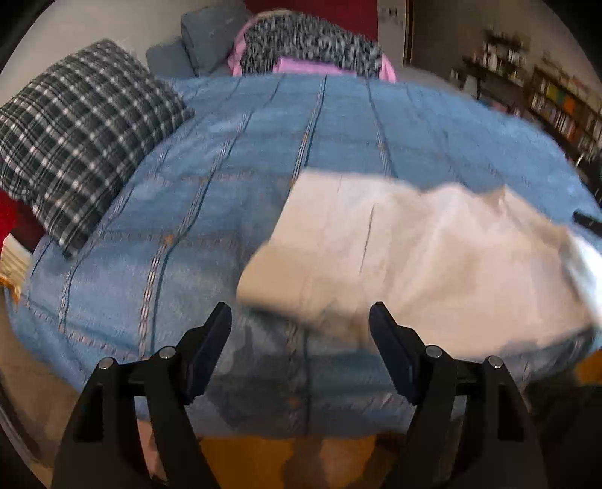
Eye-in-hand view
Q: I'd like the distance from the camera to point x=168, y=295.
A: The distance from the camera to point x=168, y=295 is 16.7 cm.
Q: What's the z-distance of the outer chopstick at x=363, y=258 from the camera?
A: I don't see any outer chopstick in this image.
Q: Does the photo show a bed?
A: yes
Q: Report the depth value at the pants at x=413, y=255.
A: Relative to the camera, the pants at x=413, y=255 sits at a depth of 19.2 cm.
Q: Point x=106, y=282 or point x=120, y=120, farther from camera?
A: Between point x=106, y=282 and point x=120, y=120, the one lying at greater depth is point x=120, y=120.
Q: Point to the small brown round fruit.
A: I don't see a small brown round fruit.
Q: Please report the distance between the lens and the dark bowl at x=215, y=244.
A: I can't tell, because I don't see any dark bowl.
